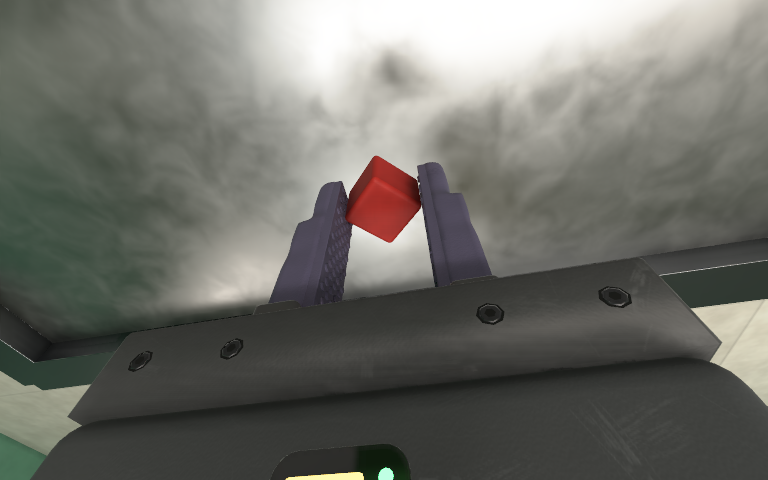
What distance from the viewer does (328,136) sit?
0.36 meters

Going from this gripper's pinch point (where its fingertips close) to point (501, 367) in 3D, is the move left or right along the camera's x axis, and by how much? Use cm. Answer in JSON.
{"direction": "right", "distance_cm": 1.8}

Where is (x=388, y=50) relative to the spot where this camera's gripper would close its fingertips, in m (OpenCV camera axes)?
(0.004, -0.158, 0.163)

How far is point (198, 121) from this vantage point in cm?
35.5

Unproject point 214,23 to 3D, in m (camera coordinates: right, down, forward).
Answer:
(-0.155, -0.198, 0.302)

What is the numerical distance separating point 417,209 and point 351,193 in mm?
33

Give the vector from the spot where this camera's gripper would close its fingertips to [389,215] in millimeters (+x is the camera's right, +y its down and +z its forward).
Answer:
(2, 12, -16)

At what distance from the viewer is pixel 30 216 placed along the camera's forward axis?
16.89 inches

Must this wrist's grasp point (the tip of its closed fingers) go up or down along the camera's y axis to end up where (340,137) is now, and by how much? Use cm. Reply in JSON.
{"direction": "up", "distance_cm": 9.1}

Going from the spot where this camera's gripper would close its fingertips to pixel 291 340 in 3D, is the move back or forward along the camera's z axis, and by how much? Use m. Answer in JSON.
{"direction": "back", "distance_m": 0.087}

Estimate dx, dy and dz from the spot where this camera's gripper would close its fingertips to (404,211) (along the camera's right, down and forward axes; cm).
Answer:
(0.8, 1.0, -1.7)

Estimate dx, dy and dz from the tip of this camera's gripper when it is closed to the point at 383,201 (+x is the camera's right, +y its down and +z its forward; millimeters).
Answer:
(0, 7, -20)

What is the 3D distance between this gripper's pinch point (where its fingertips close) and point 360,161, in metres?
0.24

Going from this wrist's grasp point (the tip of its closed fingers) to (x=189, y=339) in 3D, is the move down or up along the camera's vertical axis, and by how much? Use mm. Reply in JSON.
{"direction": "down", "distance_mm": 43}

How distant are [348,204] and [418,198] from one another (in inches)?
1.20

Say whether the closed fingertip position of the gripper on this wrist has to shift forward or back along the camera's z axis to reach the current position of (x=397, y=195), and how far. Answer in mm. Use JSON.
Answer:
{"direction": "back", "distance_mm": 21}

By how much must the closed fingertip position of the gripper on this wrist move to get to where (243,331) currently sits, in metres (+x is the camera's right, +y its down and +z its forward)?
(-0.029, 0.041, -0.082)

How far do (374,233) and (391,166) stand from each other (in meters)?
0.03

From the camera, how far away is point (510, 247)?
17.91 inches

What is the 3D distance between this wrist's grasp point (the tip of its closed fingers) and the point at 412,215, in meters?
0.02
